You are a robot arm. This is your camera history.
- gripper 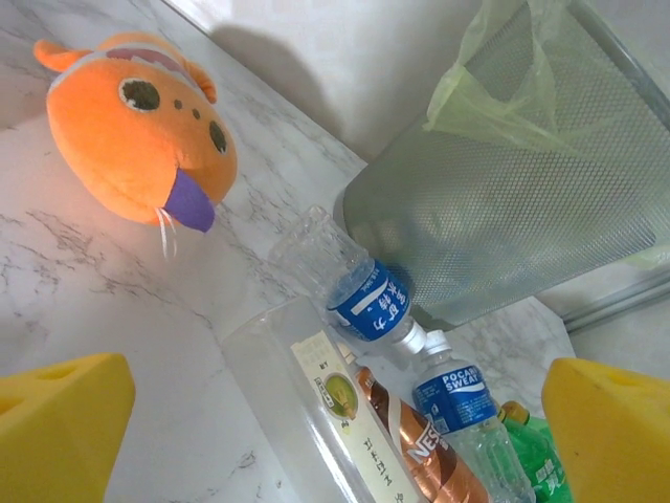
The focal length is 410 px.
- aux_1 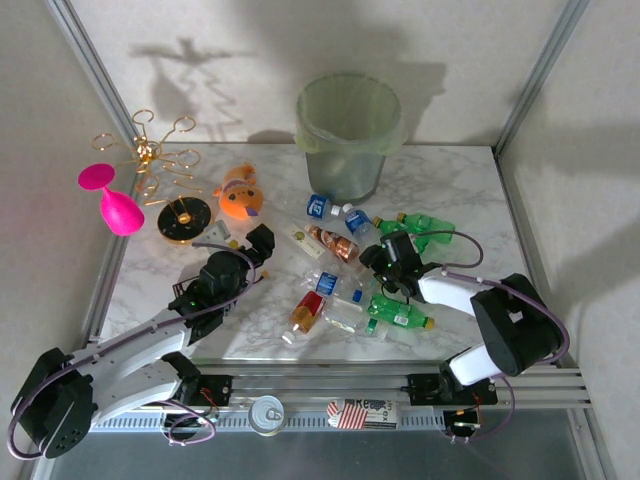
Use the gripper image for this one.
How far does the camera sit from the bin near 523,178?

roughly 30.8 centimeters

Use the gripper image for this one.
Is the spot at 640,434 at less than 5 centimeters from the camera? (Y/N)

N

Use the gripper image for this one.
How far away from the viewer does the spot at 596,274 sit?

roughly 74.8 centimeters

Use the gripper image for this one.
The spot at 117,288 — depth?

roughly 25.8 centimeters

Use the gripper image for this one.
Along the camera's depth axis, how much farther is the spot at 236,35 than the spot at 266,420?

roughly 21.9 centimeters

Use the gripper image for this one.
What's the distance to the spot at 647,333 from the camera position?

roughly 74.1 centimeters

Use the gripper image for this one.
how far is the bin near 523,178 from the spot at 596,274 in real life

roughly 56.5 centimeters

